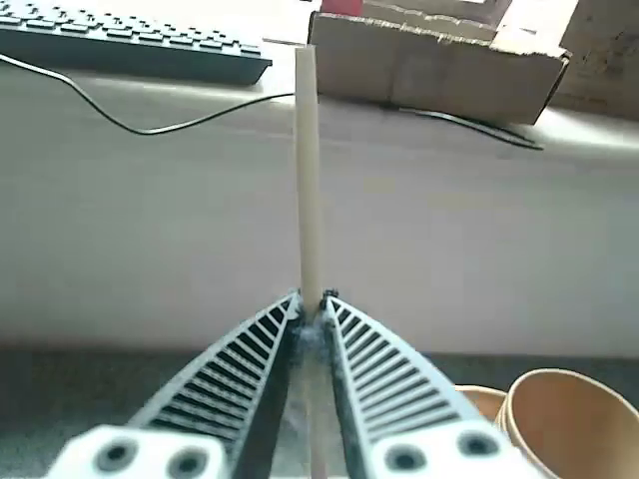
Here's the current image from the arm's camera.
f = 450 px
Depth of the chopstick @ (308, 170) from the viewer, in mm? about 137 millimetres
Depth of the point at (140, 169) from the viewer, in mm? about 361 millimetres
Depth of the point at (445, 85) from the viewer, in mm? about 323 millimetres
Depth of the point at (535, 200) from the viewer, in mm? about 416 millimetres
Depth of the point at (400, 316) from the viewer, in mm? about 485 millimetres
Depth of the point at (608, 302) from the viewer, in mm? about 508 millimetres
